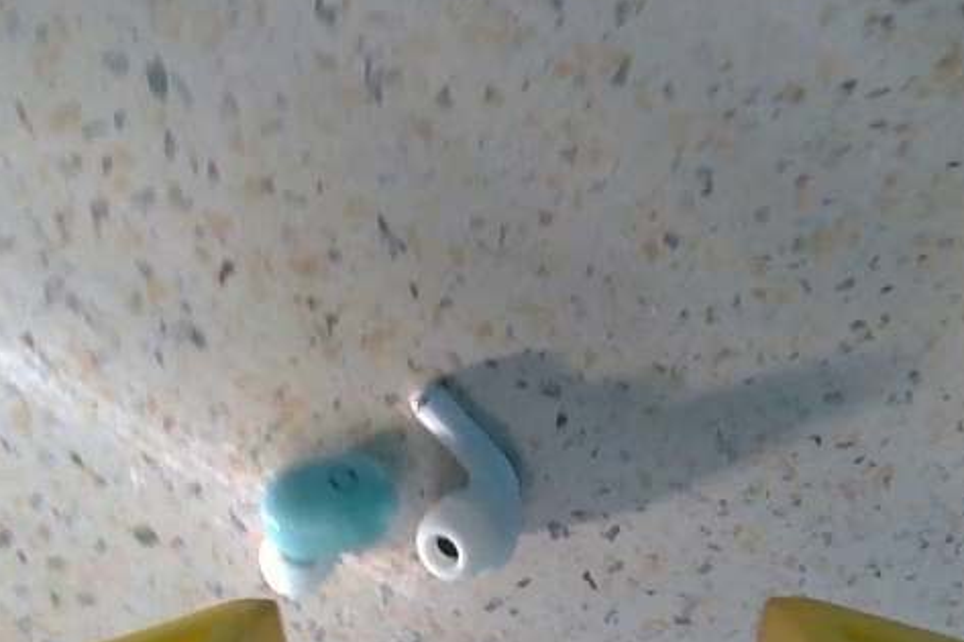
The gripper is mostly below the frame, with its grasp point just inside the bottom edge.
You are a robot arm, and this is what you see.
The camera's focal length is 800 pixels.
With respect to the gripper tips, the lateral displacement of the white earbud at (467, 539) is 0.008 meters left.
Along where the gripper points, the separation between its tips and the white earbud at (467, 539) is 0.030 meters.
